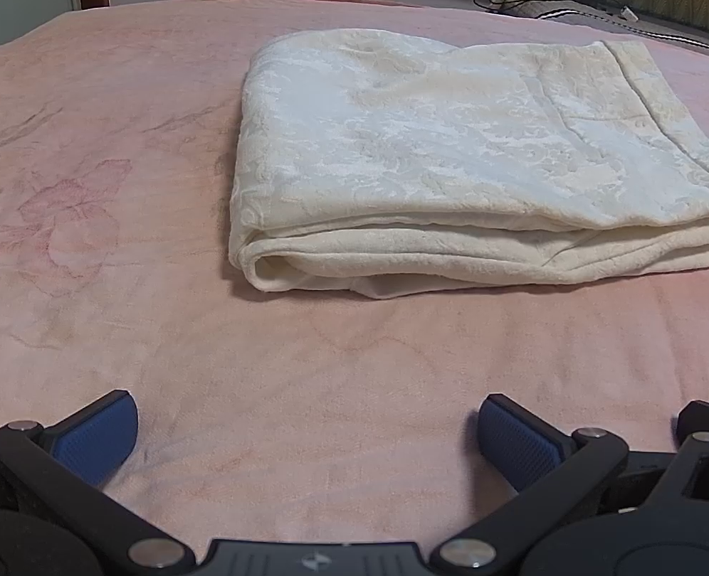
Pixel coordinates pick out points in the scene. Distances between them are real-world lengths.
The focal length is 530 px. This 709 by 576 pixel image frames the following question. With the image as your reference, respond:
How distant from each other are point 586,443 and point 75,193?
0.240m

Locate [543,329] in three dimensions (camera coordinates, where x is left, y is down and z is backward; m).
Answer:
(-0.068, 0.015, -0.182)

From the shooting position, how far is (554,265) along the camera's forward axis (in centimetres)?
19.4

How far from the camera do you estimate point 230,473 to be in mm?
132

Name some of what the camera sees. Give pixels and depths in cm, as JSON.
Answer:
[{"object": "pink bedspread", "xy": [36, 261], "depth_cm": 19.1}]

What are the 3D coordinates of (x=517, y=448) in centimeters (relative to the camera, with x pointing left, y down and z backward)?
(-3.8, 3.7, -11.5)

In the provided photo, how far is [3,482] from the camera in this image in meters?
0.077

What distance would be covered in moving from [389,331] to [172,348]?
0.072 m

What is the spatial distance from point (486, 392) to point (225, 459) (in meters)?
0.080

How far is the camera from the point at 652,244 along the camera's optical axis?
0.206 m

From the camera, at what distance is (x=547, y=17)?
3.276 feet

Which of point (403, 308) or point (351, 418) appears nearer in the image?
point (351, 418)

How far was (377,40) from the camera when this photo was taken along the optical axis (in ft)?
1.034

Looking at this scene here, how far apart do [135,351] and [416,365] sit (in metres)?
0.091

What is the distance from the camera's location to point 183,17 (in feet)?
1.727

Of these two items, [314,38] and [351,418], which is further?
[314,38]

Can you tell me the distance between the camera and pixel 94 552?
0.196 feet

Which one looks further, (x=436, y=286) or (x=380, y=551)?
(x=436, y=286)
